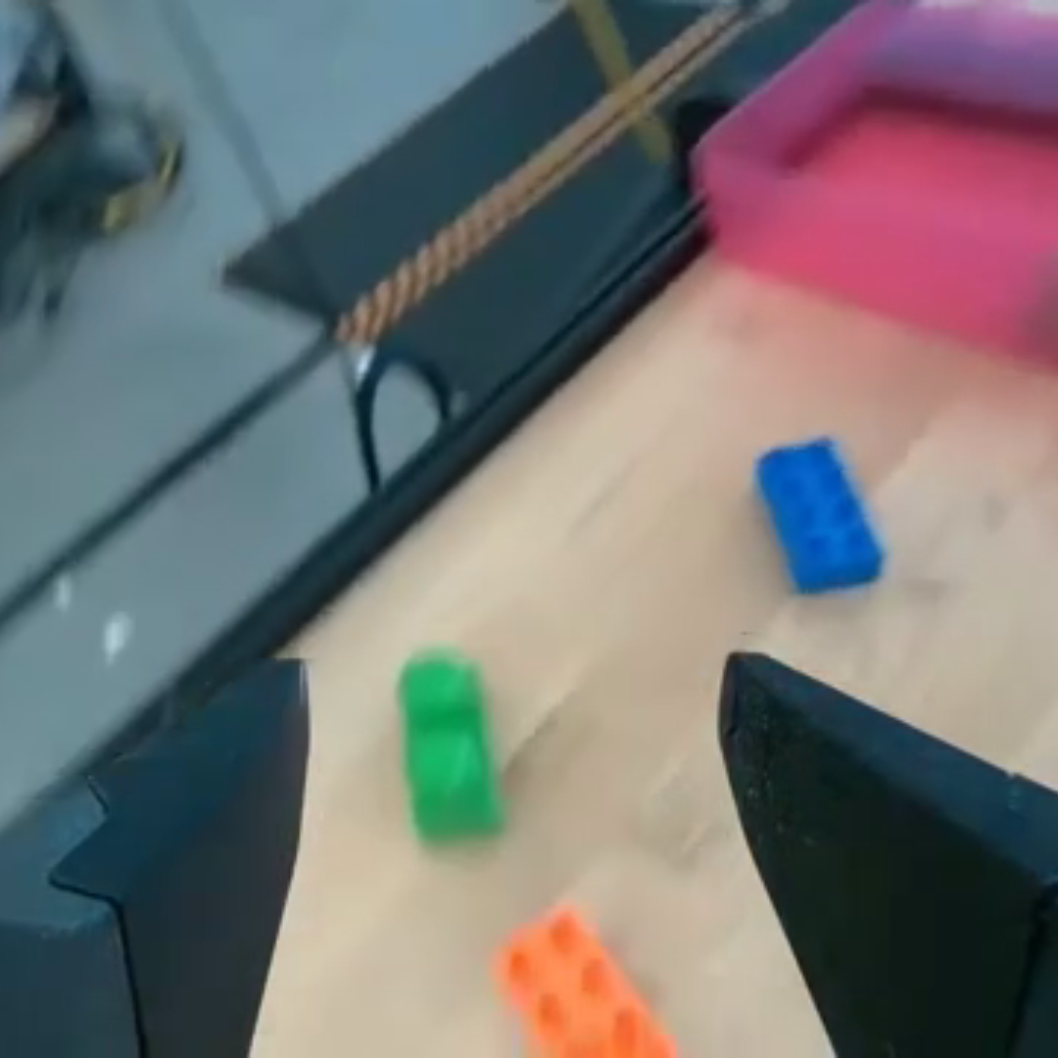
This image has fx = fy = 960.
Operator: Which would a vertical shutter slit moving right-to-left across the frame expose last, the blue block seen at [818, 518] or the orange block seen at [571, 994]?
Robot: The orange block.
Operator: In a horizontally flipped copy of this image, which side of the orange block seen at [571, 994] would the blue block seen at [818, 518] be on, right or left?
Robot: Left.
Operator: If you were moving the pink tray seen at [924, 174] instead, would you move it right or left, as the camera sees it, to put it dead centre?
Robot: Left.
